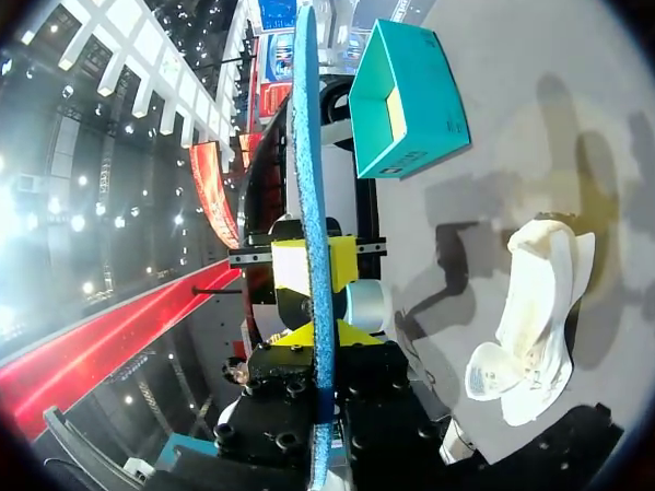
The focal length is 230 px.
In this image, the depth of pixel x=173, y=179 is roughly 5.62 meters.
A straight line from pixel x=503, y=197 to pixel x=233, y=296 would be 7.67 meters long.
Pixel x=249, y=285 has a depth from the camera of 2.76 meters.
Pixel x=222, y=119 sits 6.50 meters from the camera.
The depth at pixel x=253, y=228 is 2.64 meters.
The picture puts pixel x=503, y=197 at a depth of 0.28 meters.
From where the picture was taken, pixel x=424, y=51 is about 0.31 meters away.
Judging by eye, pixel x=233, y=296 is 6.97 meters from the camera.
